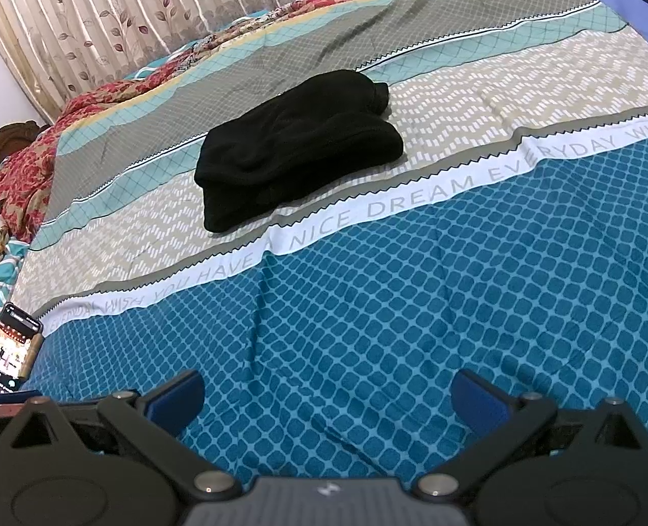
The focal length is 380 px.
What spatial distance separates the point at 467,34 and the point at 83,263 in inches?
25.05

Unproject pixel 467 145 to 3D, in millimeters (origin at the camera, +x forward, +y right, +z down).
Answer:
(295, 120, -102)

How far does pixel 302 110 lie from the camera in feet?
1.15

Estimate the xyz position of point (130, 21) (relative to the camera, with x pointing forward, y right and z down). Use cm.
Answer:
(84.0, -57.1, -72.7)

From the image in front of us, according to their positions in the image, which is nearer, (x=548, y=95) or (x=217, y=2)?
(x=548, y=95)

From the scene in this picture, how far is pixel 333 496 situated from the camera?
5.0 cm

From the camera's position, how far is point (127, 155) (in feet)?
2.03

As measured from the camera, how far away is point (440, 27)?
0.46 metres

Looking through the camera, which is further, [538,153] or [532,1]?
[532,1]

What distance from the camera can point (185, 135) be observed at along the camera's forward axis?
573mm

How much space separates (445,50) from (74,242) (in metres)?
0.65

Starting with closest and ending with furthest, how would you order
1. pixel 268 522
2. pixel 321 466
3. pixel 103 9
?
pixel 268 522, pixel 321 466, pixel 103 9

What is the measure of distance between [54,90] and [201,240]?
3.613ft

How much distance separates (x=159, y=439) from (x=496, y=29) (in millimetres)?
587

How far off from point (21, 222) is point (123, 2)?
0.69 meters

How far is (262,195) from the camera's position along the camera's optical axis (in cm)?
33.8

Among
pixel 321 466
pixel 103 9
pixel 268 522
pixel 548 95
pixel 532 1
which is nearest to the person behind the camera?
pixel 268 522

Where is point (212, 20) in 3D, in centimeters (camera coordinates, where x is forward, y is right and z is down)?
(88.2, -31.8, -69.4)

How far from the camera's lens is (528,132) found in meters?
0.27

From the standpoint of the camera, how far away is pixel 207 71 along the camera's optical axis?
0.65 metres

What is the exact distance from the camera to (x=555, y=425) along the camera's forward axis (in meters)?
0.07

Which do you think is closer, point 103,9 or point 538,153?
point 538,153

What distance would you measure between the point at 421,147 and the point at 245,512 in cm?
32.1
